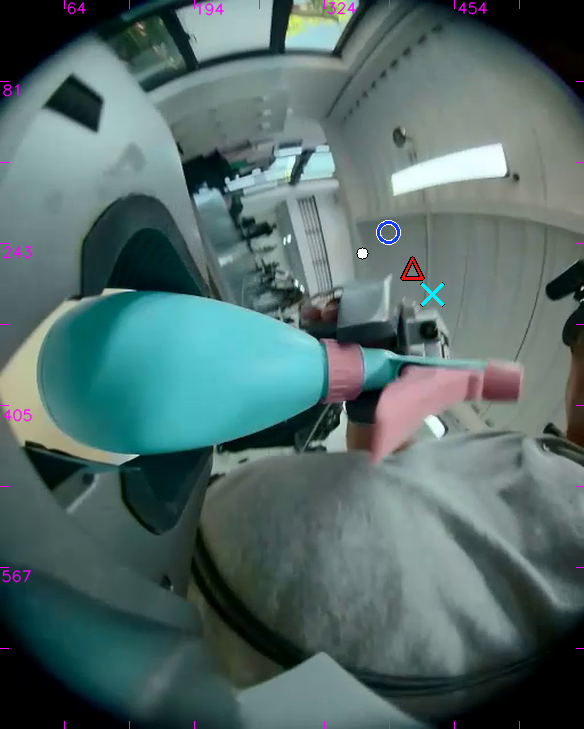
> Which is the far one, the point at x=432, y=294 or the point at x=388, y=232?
point at x=388, y=232
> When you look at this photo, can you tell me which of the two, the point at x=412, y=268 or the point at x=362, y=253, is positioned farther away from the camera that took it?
point at x=362, y=253
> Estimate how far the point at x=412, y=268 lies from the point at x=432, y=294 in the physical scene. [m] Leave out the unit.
0.48
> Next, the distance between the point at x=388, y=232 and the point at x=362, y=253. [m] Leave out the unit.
0.74
